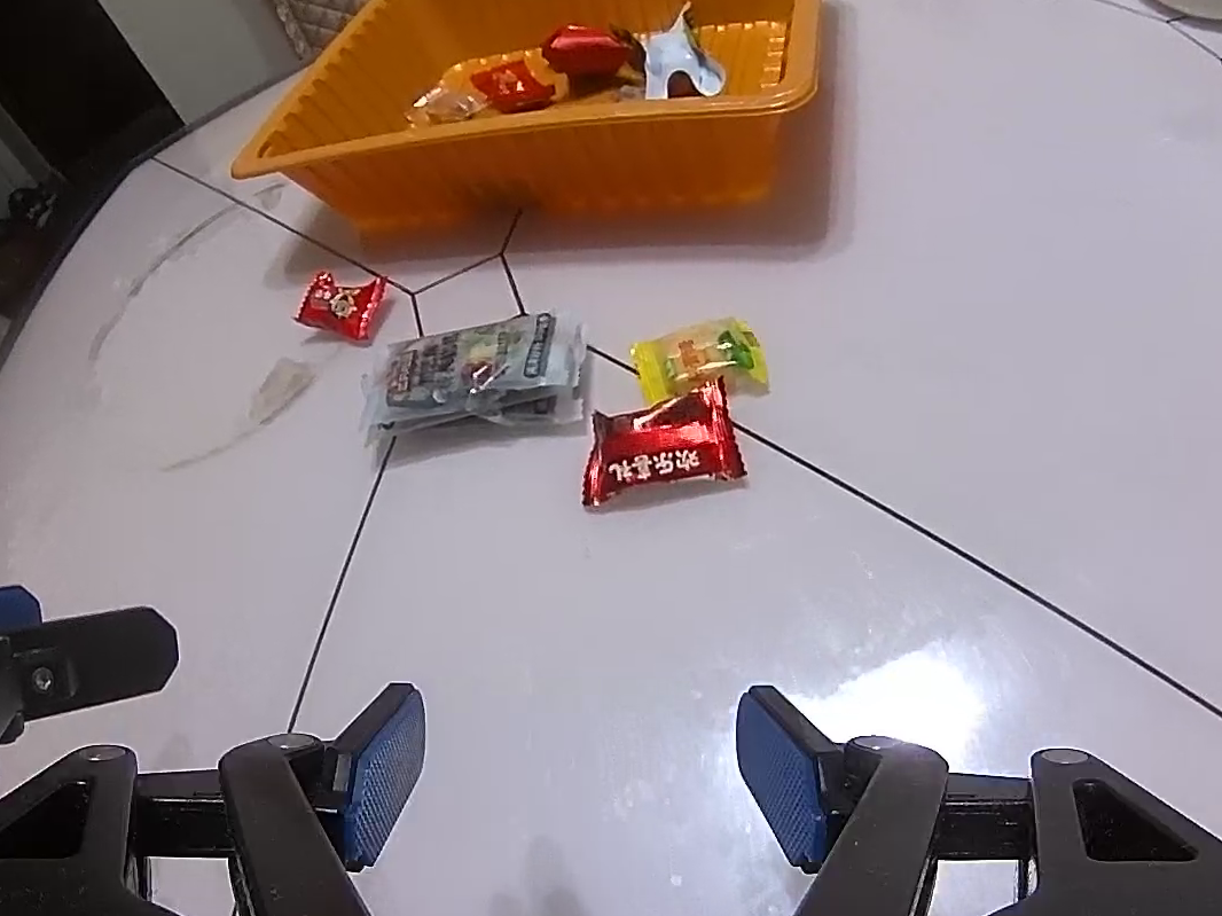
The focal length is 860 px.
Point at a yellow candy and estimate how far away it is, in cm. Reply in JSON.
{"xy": [702, 358], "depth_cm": 29.6}
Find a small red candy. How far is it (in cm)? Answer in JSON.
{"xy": [341, 303], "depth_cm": 37.3}
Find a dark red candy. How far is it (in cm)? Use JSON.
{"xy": [659, 454], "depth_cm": 28.1}
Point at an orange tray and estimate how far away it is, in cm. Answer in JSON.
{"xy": [374, 164], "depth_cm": 36.8}
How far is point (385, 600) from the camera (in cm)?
30.0
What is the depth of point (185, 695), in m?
0.306
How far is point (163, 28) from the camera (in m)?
1.192
